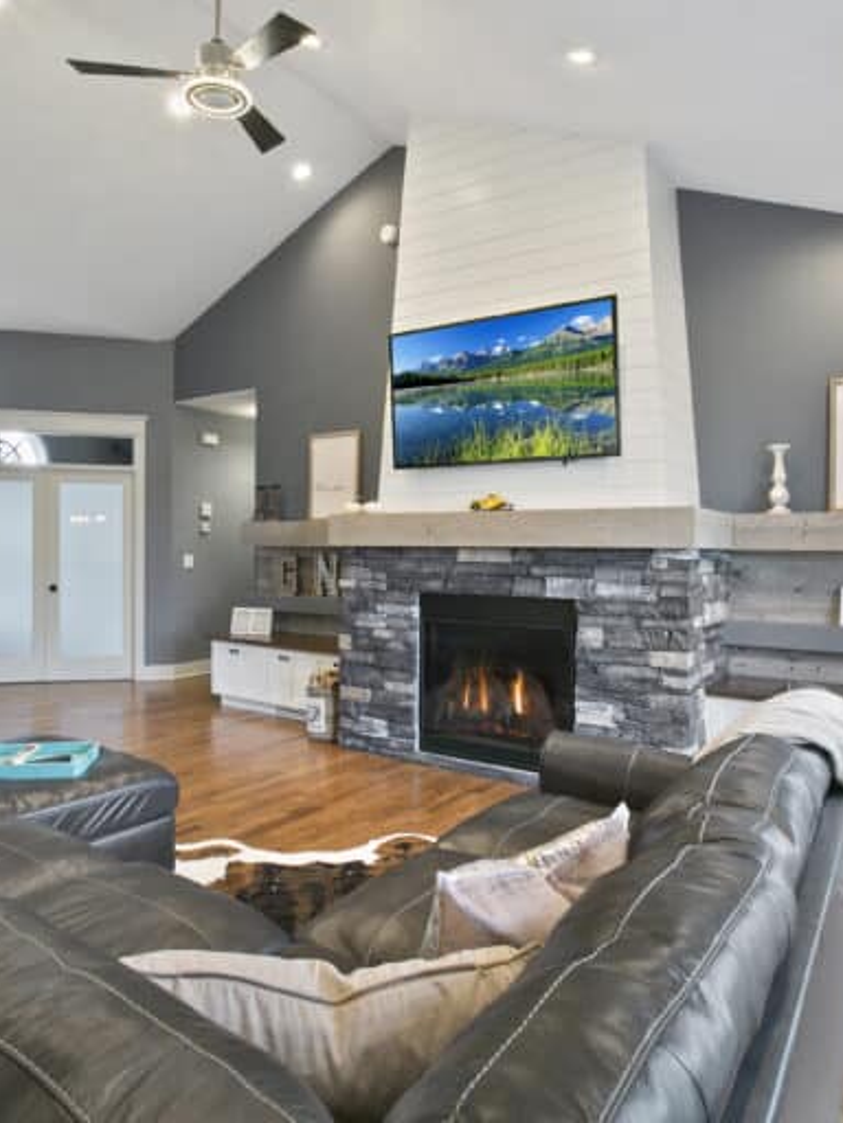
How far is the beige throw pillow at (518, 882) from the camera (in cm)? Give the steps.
Opposite edges: (425, 931), (626, 856)
True size ≈ 30.8 cm
Apparent size = √((626 − 425)² + (931 − 856)²) = 215 px
Focal length ≈ 840 px
Distance = focal length × true size ÷ apparent size = 840 × 30.8 ÷ 215 = 120.3 cm
